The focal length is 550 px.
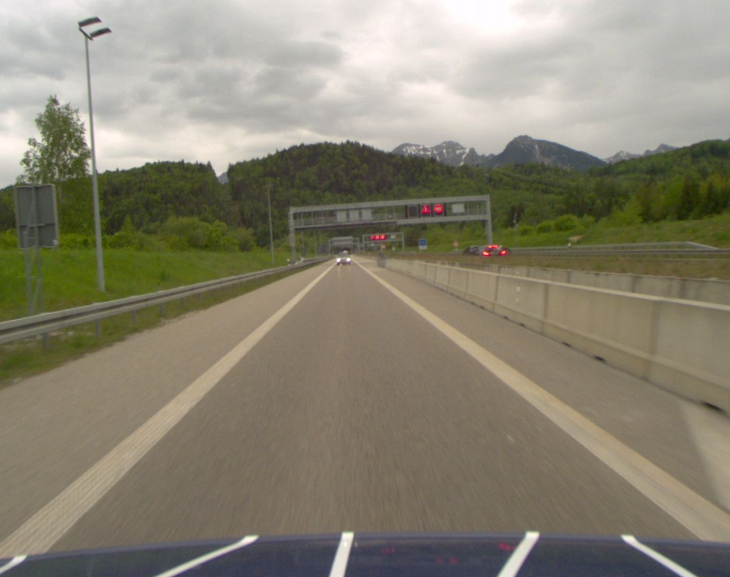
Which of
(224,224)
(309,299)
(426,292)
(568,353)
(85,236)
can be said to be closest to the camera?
(568,353)

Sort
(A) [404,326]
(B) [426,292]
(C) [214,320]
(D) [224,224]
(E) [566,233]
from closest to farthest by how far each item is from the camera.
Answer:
(A) [404,326], (C) [214,320], (B) [426,292], (E) [566,233], (D) [224,224]

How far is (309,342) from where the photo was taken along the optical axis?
1047 cm

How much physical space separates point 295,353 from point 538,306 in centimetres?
445

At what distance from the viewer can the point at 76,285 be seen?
19662mm

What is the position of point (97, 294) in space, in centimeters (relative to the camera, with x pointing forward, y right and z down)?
(1955, -974, 19)

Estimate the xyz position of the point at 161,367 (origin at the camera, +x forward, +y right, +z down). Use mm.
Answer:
(8430, -3167, 1209)

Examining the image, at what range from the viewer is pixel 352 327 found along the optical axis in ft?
40.2

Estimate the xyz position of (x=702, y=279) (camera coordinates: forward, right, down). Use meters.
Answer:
(10.83, 6.51, -0.19)

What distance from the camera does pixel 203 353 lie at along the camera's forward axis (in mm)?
9485

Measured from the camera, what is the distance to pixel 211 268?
129 feet

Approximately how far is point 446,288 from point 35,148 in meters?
31.1

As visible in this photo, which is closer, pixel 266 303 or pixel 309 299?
pixel 266 303

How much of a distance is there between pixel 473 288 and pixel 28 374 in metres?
11.3

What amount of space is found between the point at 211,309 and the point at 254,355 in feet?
29.3

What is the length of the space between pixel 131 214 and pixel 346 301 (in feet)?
112

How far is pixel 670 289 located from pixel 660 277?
141cm

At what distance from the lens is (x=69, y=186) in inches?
1391

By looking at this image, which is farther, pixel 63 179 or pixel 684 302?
pixel 63 179

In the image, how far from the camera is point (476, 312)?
1429cm

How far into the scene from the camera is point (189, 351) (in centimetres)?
992

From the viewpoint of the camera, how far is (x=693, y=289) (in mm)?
10198

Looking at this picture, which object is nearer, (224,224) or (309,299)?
(309,299)
